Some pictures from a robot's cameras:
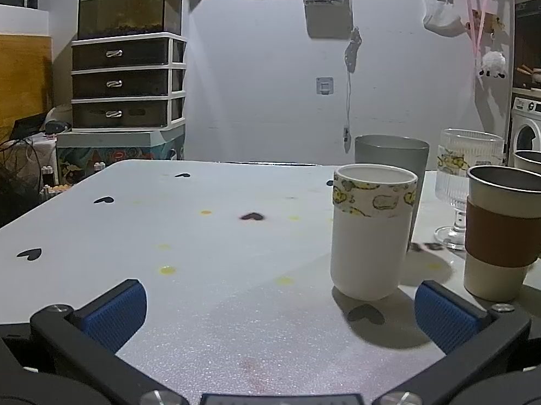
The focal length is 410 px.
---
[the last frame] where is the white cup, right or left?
right
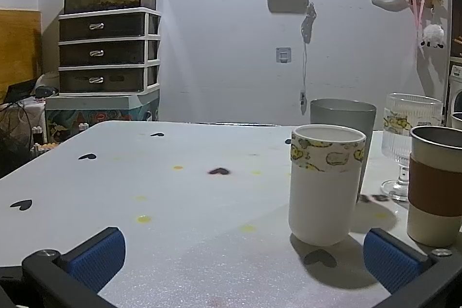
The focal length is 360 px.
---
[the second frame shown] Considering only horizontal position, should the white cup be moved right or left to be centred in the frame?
left
